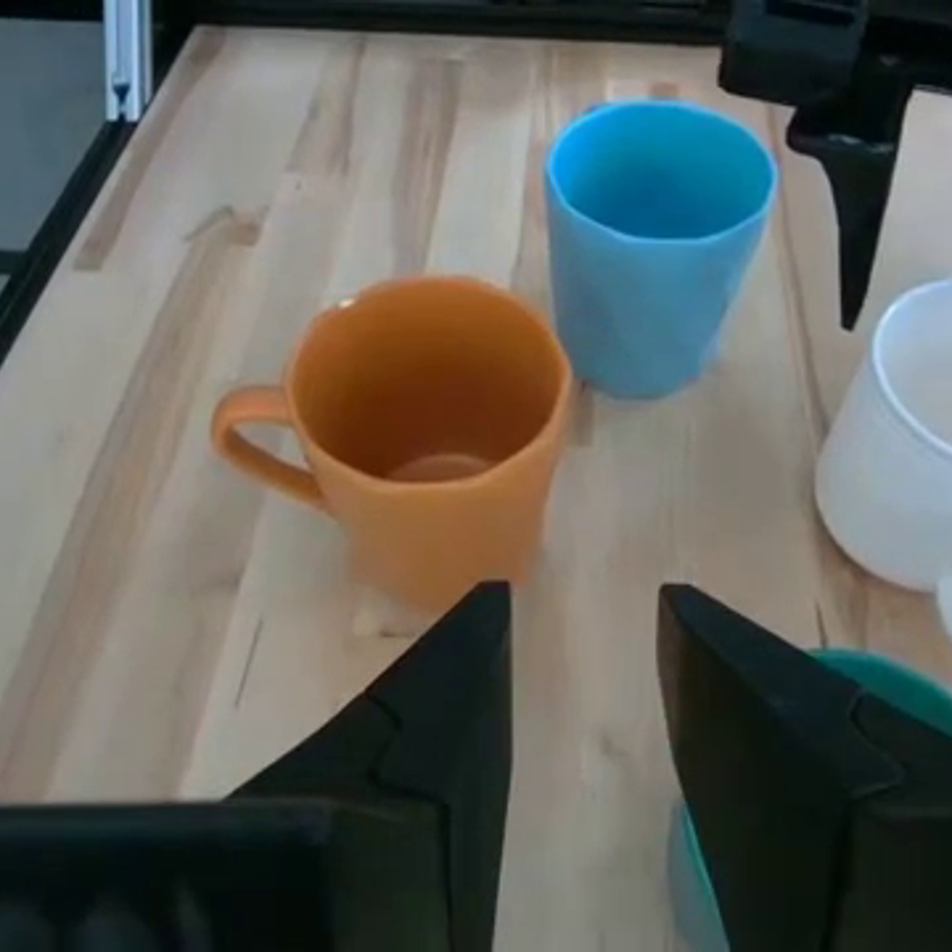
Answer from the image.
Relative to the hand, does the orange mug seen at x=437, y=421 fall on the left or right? Left
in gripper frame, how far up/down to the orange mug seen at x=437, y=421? Down by 3.9 centimetres
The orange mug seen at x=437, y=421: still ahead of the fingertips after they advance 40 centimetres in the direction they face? No
